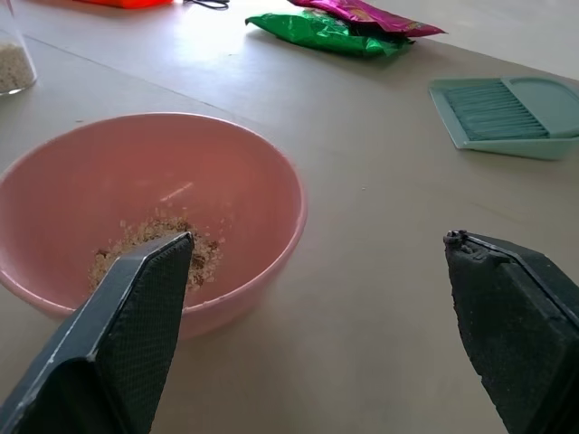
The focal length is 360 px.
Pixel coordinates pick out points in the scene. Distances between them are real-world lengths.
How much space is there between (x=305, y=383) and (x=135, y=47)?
40.6 centimetres

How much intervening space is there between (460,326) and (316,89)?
331 mm

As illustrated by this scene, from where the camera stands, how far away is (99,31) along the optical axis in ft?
1.379

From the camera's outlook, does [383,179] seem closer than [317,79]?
Yes

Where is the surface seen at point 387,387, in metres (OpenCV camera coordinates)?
(0.044, 0.072, 0.157)

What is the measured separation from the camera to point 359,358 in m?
0.167

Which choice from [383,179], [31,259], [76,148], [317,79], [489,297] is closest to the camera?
[489,297]

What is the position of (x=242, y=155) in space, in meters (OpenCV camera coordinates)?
(-0.027, -0.040, 0.207)

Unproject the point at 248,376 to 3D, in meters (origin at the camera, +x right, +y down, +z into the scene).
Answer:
(-0.017, 0.066, 0.154)

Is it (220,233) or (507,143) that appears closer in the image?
(220,233)

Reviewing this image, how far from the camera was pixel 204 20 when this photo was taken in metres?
0.488

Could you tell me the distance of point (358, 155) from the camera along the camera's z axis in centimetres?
29.0

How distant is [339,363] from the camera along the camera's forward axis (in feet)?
0.536

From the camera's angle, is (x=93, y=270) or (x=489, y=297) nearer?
(x=489, y=297)

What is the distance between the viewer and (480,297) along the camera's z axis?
8.1cm

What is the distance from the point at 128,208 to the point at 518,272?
191mm

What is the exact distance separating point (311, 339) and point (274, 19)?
42.5 cm

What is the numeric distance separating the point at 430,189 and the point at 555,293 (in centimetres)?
21.8

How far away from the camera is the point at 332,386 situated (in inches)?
6.13

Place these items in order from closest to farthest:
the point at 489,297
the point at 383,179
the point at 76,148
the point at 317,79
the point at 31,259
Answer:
1. the point at 489,297
2. the point at 31,259
3. the point at 76,148
4. the point at 383,179
5. the point at 317,79

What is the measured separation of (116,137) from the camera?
19.6 cm

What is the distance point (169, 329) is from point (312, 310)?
11.1cm

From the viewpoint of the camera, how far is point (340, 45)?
0.436 metres
